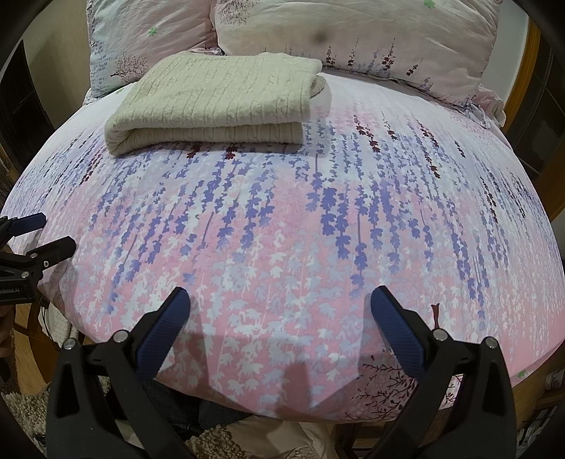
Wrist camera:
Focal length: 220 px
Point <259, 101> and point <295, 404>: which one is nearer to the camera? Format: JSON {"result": "point <295, 404>"}
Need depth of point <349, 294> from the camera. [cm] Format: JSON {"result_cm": 11.2}
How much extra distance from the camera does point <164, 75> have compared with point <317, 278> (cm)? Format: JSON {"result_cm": 5.9}
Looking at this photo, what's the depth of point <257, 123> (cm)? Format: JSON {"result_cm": 15.6}
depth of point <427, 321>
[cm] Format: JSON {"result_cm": 10.0}
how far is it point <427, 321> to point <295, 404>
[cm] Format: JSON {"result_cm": 8.8}
